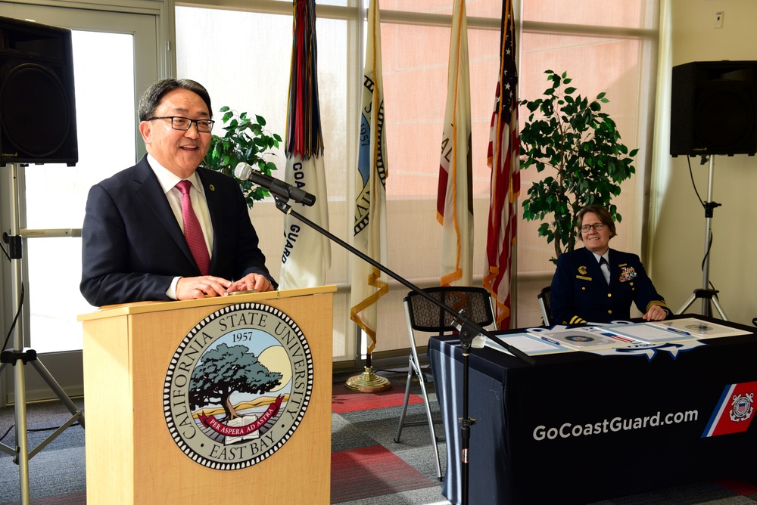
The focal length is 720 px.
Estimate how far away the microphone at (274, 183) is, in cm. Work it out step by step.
Edge pixels: (235, 167), (314, 204)
Physical size across the line of sight ≈ 22.1 cm
Apparent size = sqrt((314 - 235)^2 + (204 - 167)^2) = 87 px
Depth = focal length * physical size / apparent size = 720 * 22.1 / 87 = 182.9 cm
